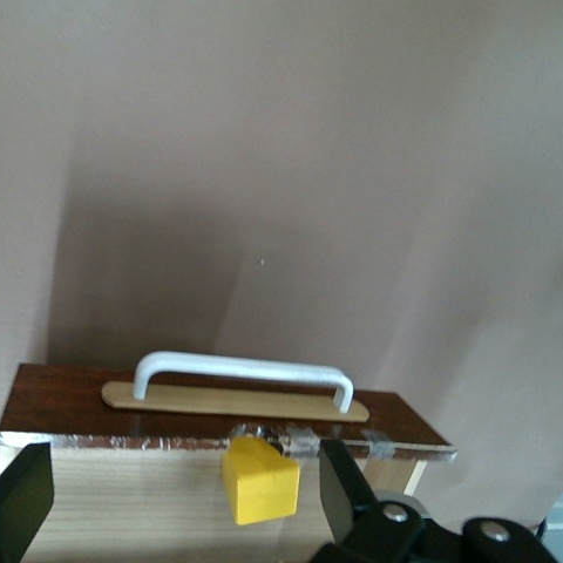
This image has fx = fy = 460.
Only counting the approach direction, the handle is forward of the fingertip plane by 0.139 m.
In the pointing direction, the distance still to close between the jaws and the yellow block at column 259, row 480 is 0.149 m.
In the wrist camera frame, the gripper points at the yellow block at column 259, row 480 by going down.
